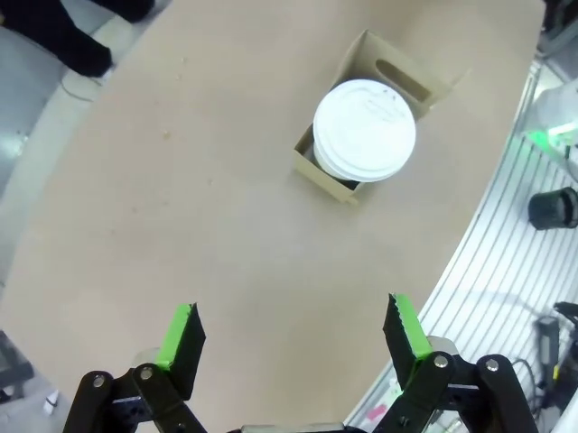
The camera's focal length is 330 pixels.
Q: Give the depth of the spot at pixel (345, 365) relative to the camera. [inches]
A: 16.8 inches
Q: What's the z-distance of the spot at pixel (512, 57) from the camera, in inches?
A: 17.6 inches
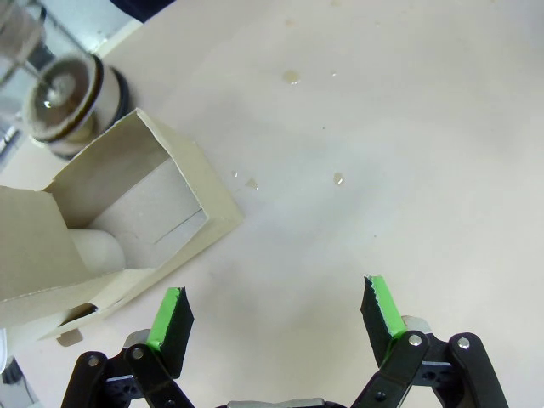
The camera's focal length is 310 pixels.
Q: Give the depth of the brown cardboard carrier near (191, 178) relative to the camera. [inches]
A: 7.0 inches
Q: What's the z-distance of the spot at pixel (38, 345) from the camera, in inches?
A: 10.6 inches
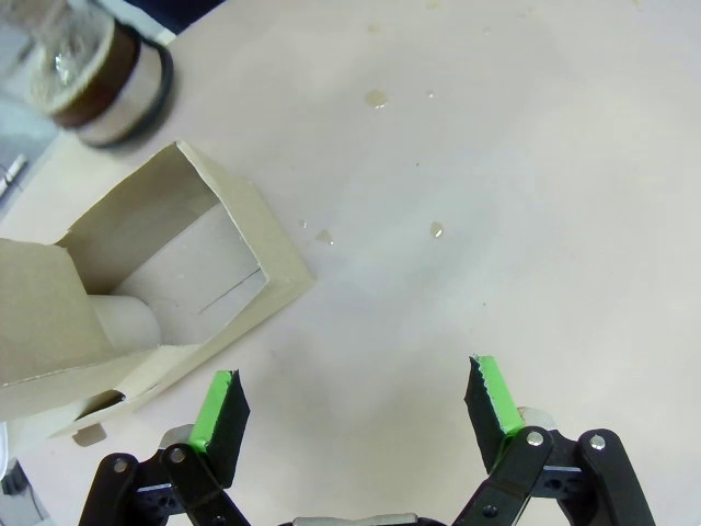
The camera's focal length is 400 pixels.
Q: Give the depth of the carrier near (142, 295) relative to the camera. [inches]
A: 10.3 inches
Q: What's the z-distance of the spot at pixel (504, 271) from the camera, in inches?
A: 9.0 inches
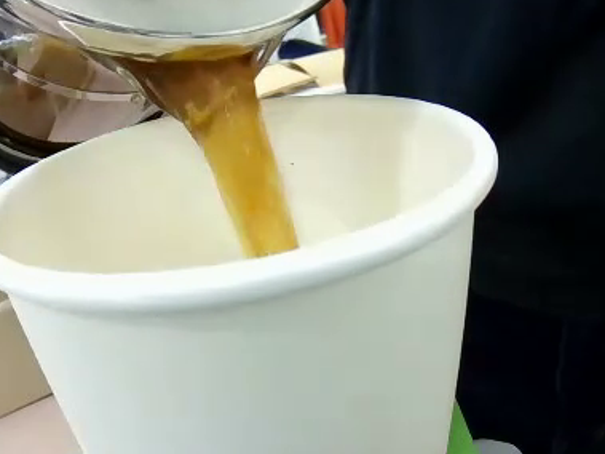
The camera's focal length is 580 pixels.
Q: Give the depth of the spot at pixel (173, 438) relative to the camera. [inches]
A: 2.8 inches
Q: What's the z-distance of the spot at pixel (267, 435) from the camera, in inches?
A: 2.8 inches
